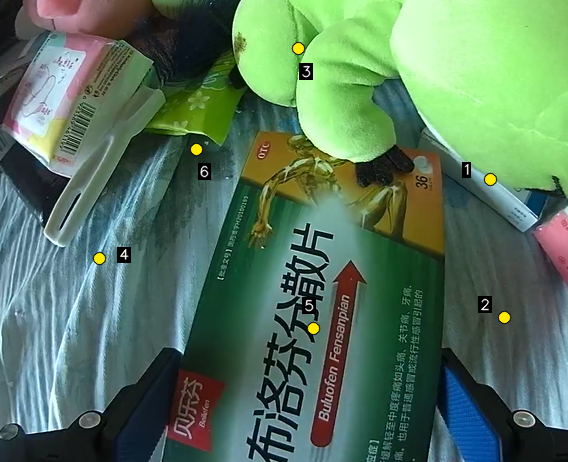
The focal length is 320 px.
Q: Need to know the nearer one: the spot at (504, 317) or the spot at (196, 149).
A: The spot at (504, 317)
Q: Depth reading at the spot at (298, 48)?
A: 12.0 cm
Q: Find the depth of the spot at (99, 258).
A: 13.8 cm
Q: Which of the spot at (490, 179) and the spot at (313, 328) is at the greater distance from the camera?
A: The spot at (490, 179)
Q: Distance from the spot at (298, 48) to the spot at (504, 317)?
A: 14.5 cm
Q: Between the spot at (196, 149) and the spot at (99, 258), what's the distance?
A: 7.6 cm
